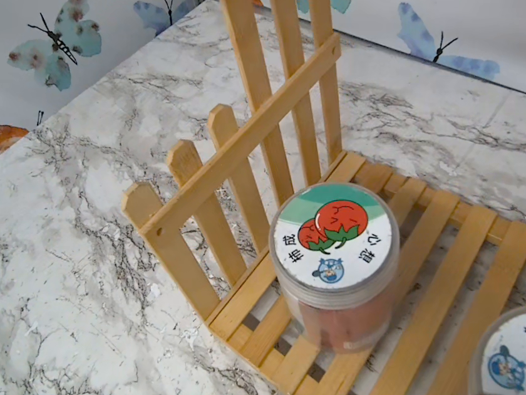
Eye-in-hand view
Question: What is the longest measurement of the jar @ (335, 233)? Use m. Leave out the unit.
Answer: 0.110

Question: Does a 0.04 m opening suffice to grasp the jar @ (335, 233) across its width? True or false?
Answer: False.

